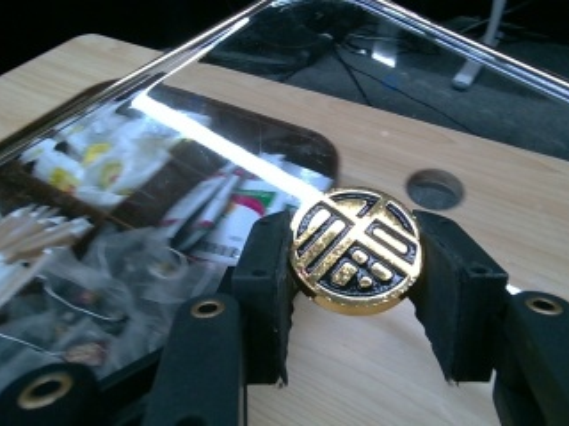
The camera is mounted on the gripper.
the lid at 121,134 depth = 32.9 centimetres
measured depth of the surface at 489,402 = 21.3 centimetres
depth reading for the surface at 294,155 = 30.1 centimetres
